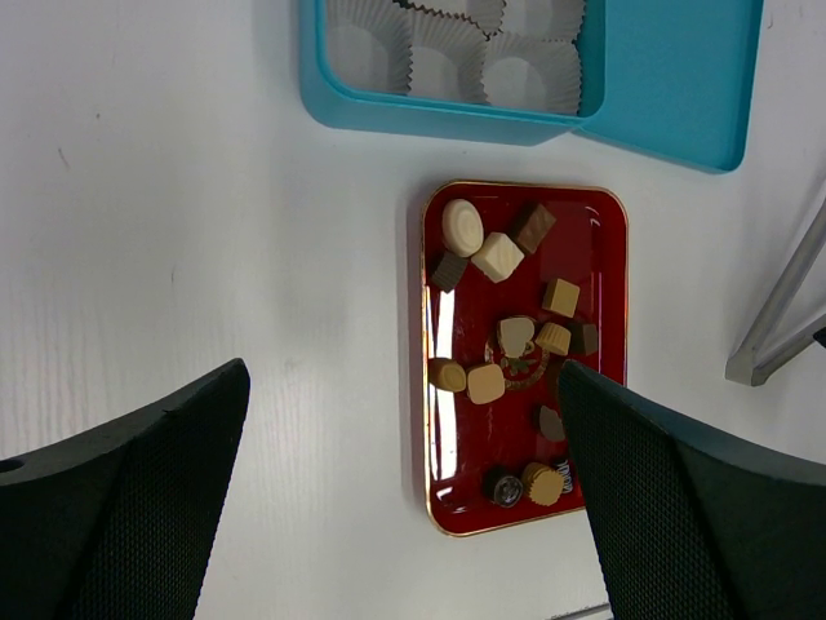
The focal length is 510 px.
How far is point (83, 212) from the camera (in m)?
0.269
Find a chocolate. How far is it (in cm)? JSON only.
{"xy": [534, 222], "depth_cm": 35.1}
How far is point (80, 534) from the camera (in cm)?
7.3
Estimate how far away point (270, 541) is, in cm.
31.6
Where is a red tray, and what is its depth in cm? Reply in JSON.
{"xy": [471, 438], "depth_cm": 35.9}
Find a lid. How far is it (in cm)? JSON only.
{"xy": [680, 58], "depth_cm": 40.9}
